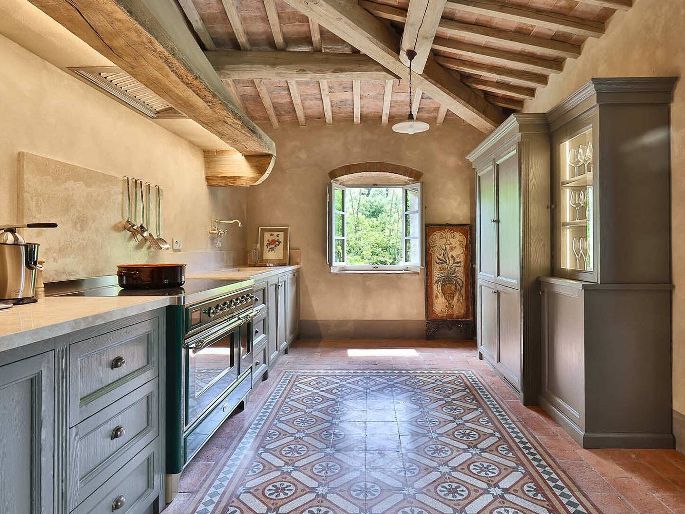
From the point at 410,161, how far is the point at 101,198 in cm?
403

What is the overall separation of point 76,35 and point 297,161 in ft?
13.8

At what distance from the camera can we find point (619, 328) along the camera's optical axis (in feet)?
8.54

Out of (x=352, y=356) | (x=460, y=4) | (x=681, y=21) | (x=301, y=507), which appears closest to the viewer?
(x=301, y=507)

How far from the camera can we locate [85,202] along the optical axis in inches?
102

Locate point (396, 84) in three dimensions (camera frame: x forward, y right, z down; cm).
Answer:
(498, 61, -190)

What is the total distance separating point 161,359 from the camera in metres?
2.06

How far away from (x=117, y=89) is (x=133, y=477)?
2033mm

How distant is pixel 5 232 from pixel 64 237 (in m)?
0.49

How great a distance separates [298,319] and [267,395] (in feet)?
7.64

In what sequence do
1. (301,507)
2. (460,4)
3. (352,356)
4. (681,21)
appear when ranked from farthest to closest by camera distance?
(352,356) → (460,4) → (681,21) → (301,507)

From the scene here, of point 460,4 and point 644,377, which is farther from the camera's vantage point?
point 460,4

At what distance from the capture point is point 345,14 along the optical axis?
10.9 feet

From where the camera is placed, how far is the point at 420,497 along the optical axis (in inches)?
82.6

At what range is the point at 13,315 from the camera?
1.48 metres

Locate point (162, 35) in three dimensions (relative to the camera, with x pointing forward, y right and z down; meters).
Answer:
(1.90, -0.75, -0.93)

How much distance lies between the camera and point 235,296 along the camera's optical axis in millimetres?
3011

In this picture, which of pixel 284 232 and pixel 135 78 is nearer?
pixel 135 78

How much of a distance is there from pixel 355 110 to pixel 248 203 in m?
1.84

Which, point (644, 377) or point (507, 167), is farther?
point (507, 167)

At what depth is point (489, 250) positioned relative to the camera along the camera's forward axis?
420 cm

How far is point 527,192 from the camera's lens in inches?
129

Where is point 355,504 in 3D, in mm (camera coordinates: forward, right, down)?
(2046, 58, 1122)
